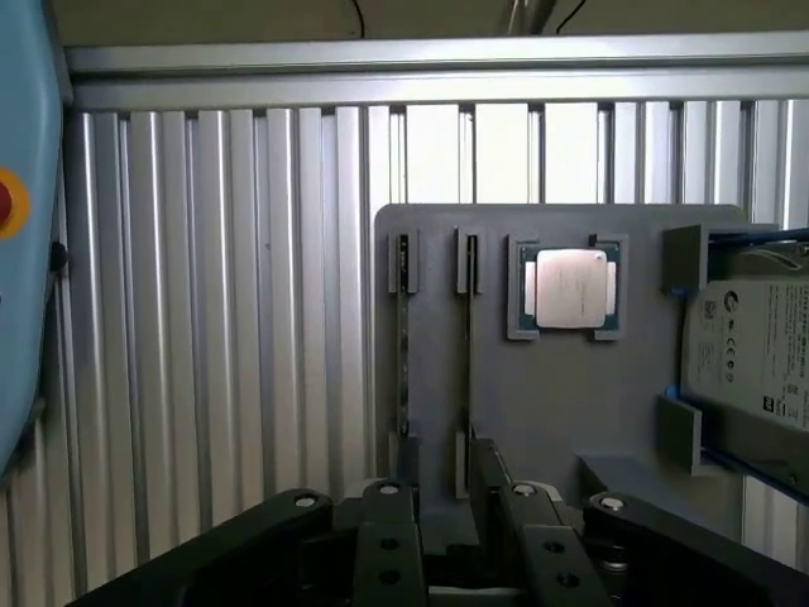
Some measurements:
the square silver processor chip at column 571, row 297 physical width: 0.04 metres
